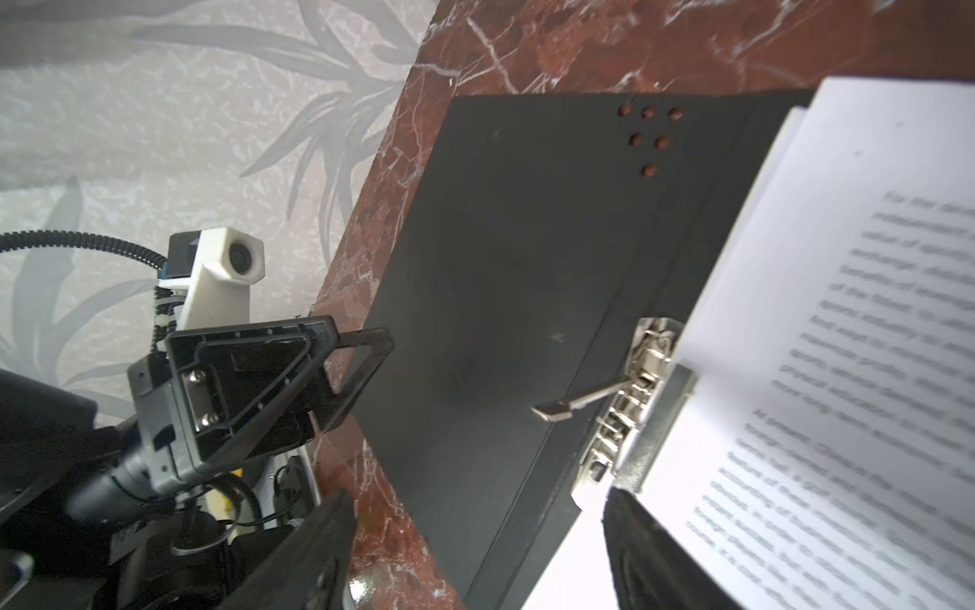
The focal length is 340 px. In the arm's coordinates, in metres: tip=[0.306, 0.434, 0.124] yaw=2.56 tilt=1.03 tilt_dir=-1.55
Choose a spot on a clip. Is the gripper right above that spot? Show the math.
Clip: at (641, 402)
Spot straight below the gripper: (619, 469)
Gap right in the picture ≈ 0.015 m
Gap up in the picture ≈ 0.029 m
Picture right, in the arm's axes = (cos(yaw), sin(yaw)) = (cos(2.56), sin(2.56)) = (-0.836, 0.549)
Picture up, in the arm's axes = (-sin(yaw), cos(yaw)) = (-0.549, -0.836)
Move = gap right * picture right + gap up * picture up = 0.015 * (-0.836, 0.549) + 0.029 * (-0.549, -0.836) = (-0.028, -0.016) m
New position = tip + move = (0.306, 0.434) + (-0.028, -0.016) = (0.278, 0.418) m
Length of the move = sqrt((-0.028)^2 + (-0.016)^2) = 0.032 m
Lined up (within 0.02 m)? 0.032 >= 0.02, so no
